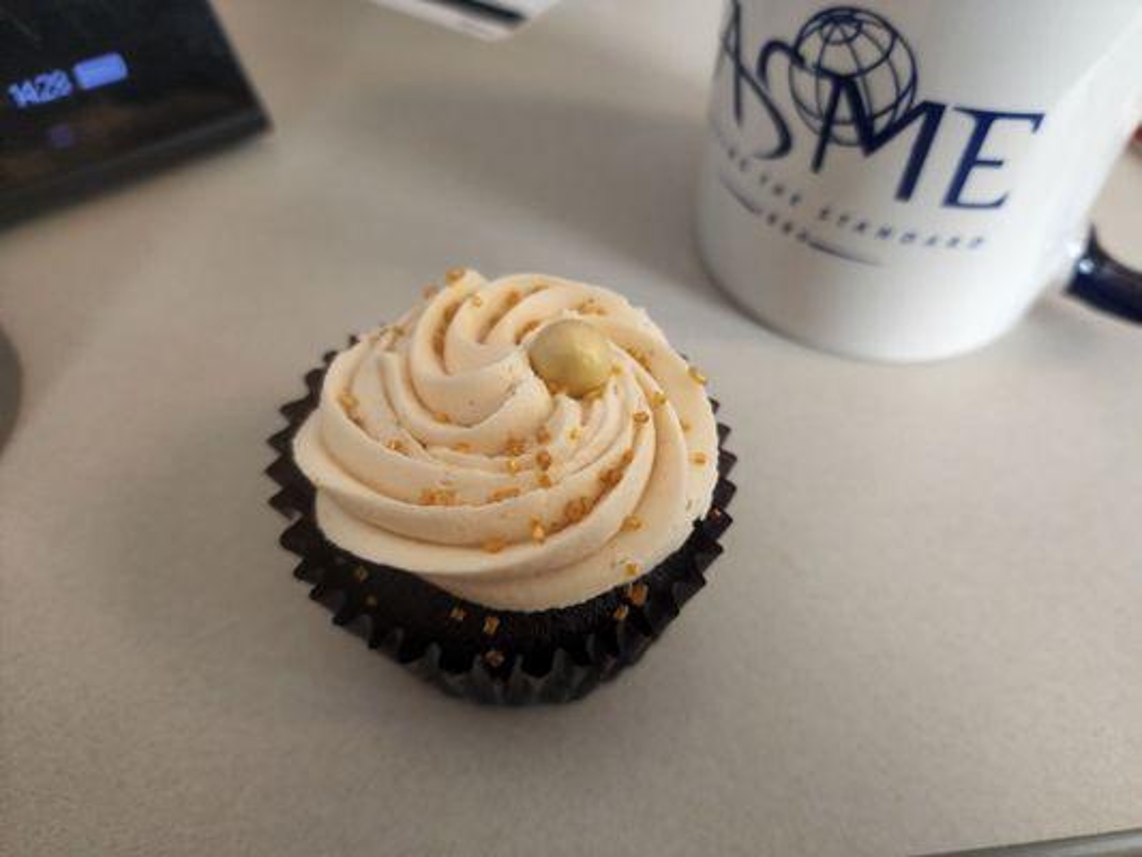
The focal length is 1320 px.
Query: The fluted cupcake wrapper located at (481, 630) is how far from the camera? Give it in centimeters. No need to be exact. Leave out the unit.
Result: 20
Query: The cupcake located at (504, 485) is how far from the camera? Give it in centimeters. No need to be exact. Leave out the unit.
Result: 19
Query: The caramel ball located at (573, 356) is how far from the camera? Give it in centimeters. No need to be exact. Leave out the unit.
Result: 20
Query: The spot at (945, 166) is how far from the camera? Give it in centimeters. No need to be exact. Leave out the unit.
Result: 21
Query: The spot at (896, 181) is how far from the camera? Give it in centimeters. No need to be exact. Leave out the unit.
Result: 22
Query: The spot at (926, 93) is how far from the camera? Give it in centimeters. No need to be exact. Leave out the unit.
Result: 20
